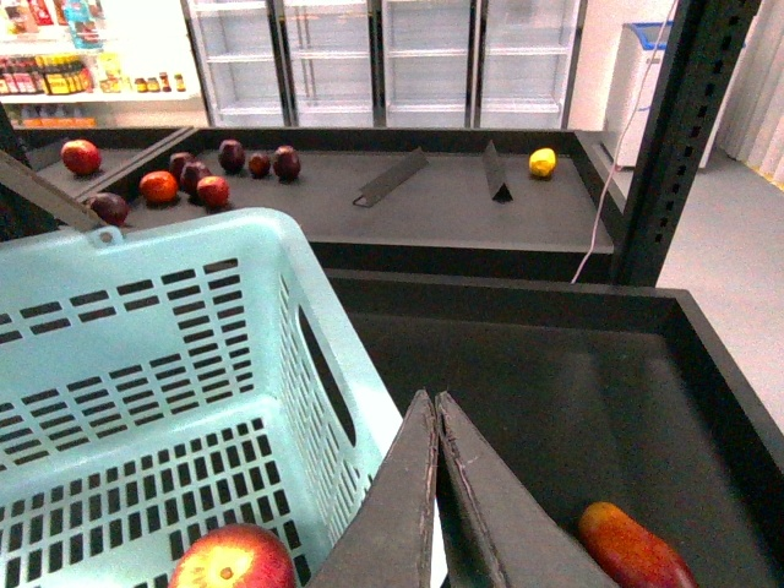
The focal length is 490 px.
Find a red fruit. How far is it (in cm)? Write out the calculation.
Pixel: (80, 156)
Endpoints: (64, 163), (100, 151)
Size in the image = √((100 - 64)² + (163 - 151)²) = 38 px
Real size ≈ 10.8 cm
Depth = focal length · real size / size in the image = 490 · 10.8 / 38 = 139.3 cm
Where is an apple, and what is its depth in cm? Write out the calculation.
Pixel: (233, 559)
Endpoints: (183, 556), (289, 556)
Size in the image = 289 - 183 = 106 px
Real size ≈ 6.6 cm
Depth = focal length · real size / size in the image = 490 · 6.6 / 106 = 30.5 cm
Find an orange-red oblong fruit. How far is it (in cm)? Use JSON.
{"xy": [632, 545], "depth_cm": 45.2}
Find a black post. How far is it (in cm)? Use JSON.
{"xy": [680, 136], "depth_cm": 63.9}
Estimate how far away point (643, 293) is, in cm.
75.1
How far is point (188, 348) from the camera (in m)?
0.387
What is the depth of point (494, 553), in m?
0.061
